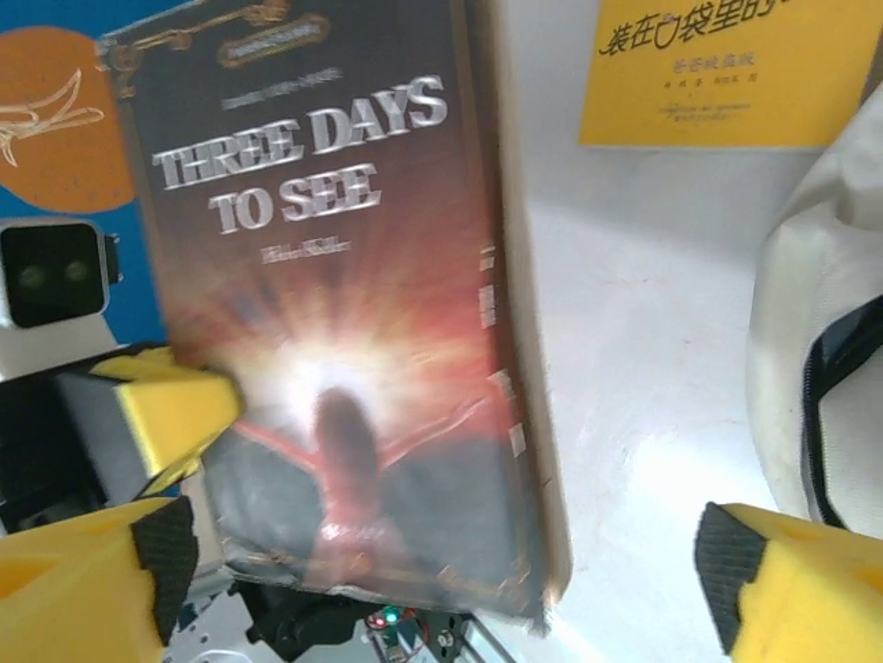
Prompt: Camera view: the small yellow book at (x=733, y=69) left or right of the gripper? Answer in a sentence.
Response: Compared with the jaws, the small yellow book at (x=733, y=69) is off to the right.

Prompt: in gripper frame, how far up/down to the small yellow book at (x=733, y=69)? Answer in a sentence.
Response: The up/down offset of the small yellow book at (x=733, y=69) from the tool axis, in the tool frame, is 6.9cm up.

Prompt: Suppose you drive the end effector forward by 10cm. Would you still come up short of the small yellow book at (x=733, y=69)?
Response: Yes.

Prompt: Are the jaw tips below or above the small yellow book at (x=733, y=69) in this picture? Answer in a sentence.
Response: In the picture, the jaw tips are below the small yellow book at (x=733, y=69).

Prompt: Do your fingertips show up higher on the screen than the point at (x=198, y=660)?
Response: Yes.

